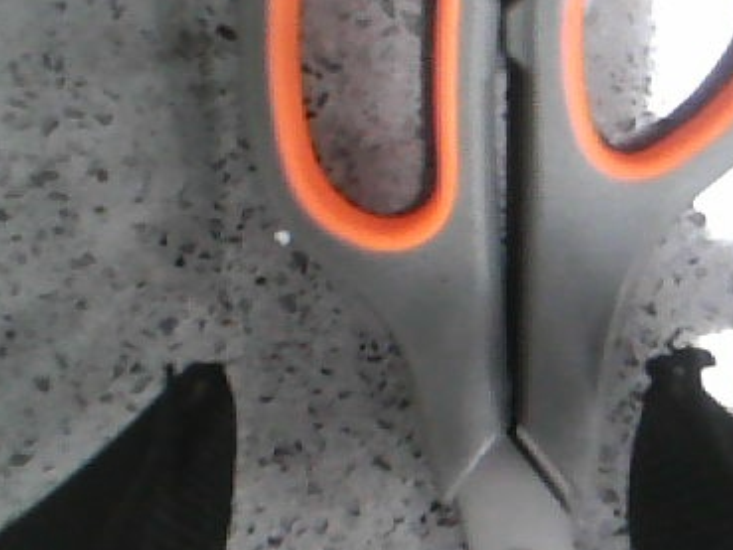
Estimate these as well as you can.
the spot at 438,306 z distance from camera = 14.0 centimetres
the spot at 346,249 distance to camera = 13.7 centimetres
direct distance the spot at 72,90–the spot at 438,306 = 6.1 centimetres
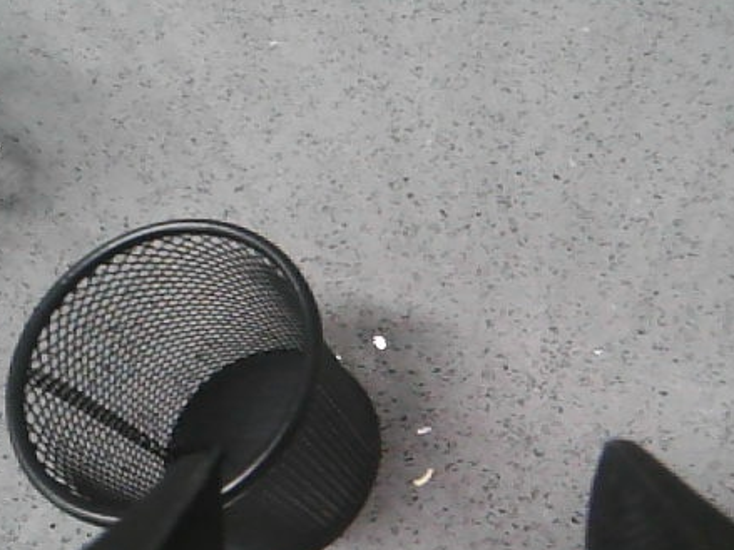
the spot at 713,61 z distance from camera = 35.0 centimetres
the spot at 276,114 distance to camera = 38.8 centimetres
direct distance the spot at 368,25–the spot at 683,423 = 23.8 centimetres
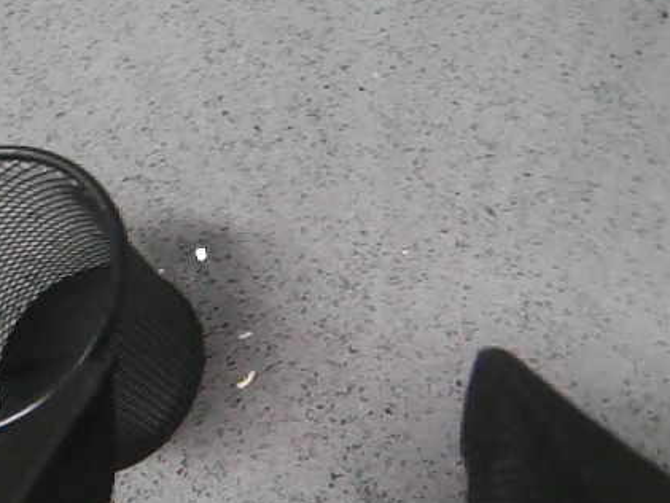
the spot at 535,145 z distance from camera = 32.1 centimetres
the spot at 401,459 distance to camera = 27.9 centimetres
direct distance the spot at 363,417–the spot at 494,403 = 18.8 centimetres
